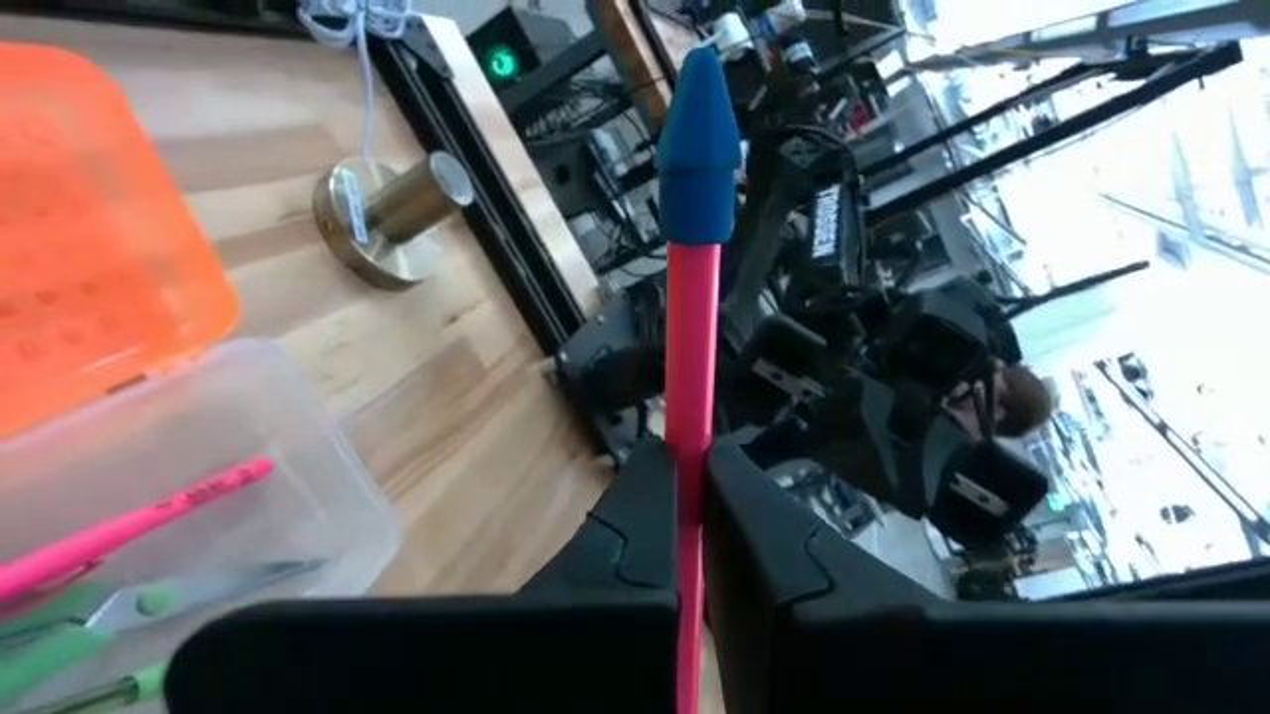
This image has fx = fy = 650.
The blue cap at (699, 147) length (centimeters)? 2.5 centimeters
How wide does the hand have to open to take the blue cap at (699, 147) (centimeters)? 1.1 centimeters
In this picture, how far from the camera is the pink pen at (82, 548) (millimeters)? 234 millimeters
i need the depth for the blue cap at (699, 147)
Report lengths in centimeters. 8.5 centimeters
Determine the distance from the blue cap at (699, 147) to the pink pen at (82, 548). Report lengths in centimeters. 27.7 centimeters
